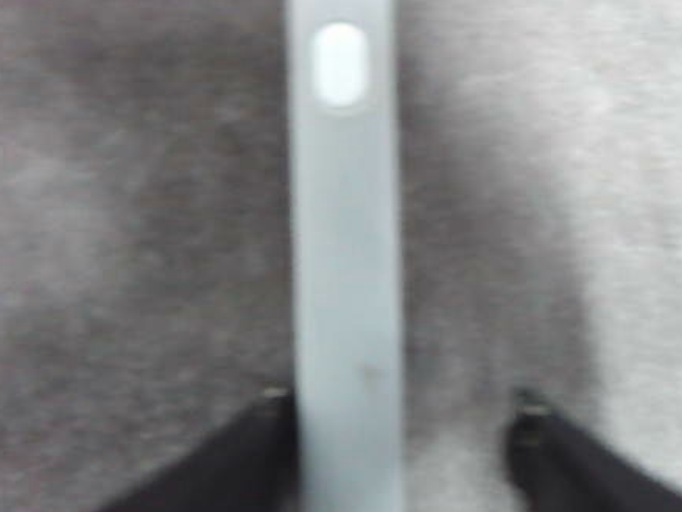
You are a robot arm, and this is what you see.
**Question:** Where is the cup brush @ <341, 287> left-right relative to the gripper fingers, and how far?
**Answer:** 1.2cm to the left

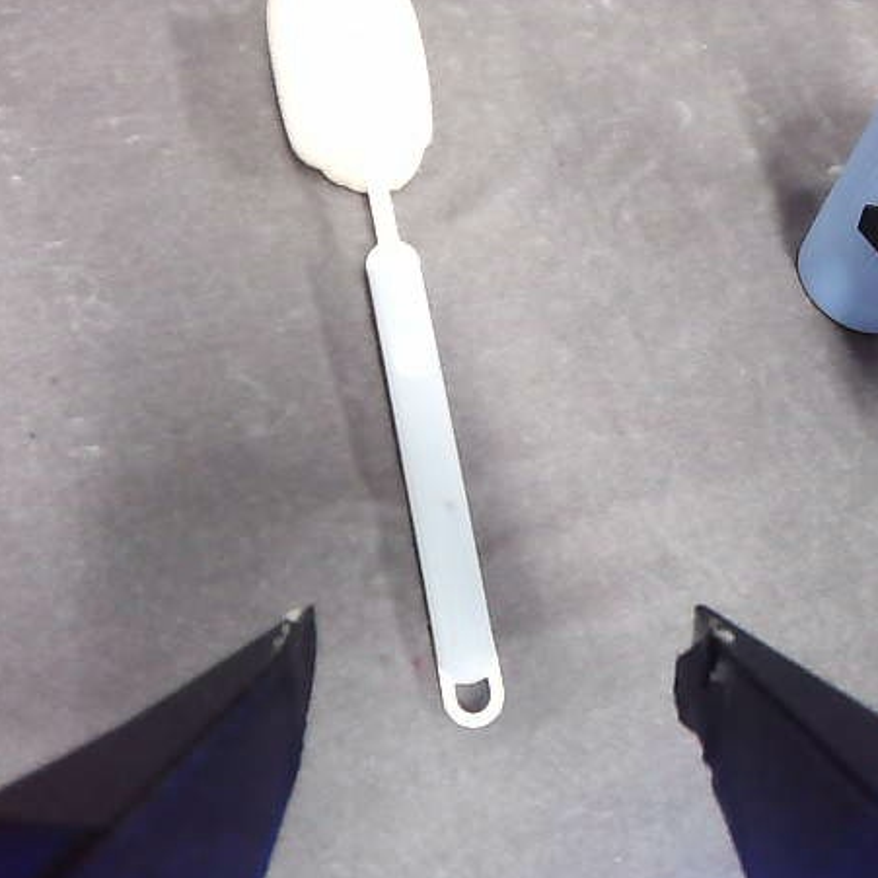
**Question:** Where is the cup brush @ <421, 402> left-right relative to the gripper fingers, and how far?
A) 2.8cm to the right B) 2.8cm to the left
**Answer:** B

